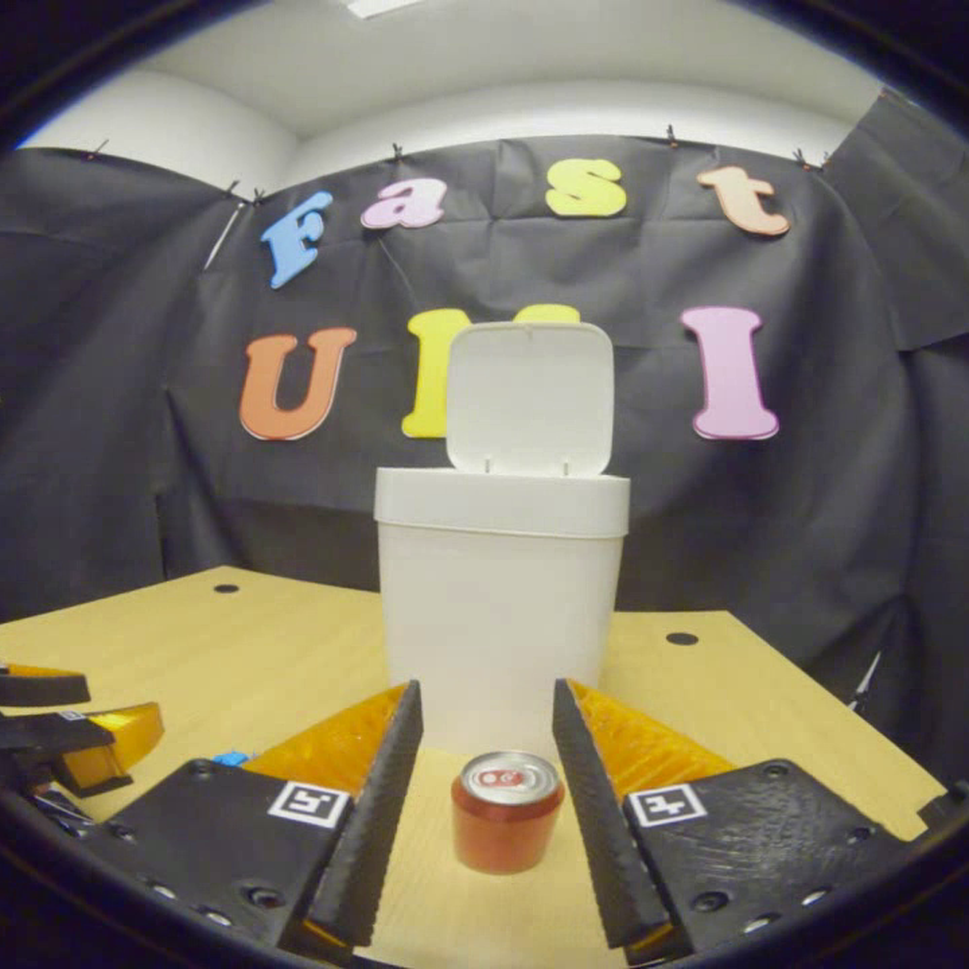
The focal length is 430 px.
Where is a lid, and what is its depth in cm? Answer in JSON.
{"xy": [528, 368], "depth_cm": 46.5}
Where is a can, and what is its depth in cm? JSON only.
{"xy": [510, 782], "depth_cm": 19.3}
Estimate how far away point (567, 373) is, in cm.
45.4
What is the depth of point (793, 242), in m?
0.605
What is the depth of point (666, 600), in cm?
74.7
